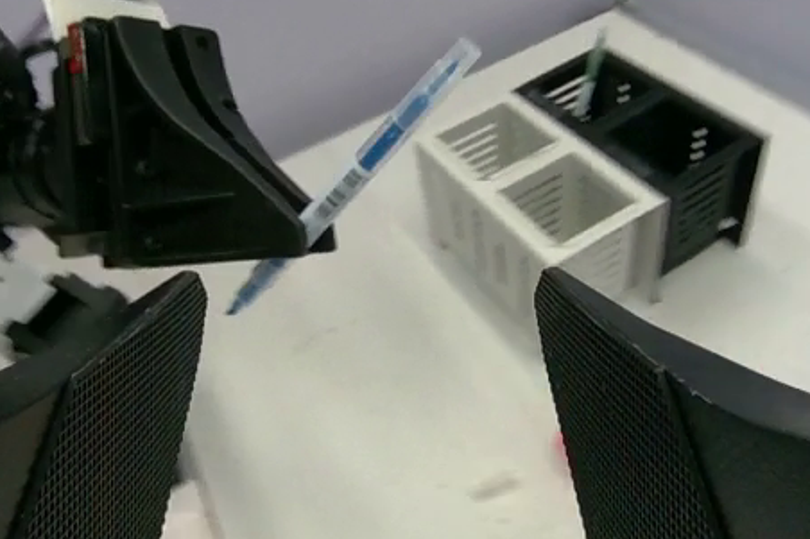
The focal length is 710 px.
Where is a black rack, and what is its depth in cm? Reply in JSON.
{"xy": [697, 156], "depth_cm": 59.0}
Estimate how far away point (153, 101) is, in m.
0.262
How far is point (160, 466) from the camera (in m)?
0.116
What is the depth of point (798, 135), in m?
0.737
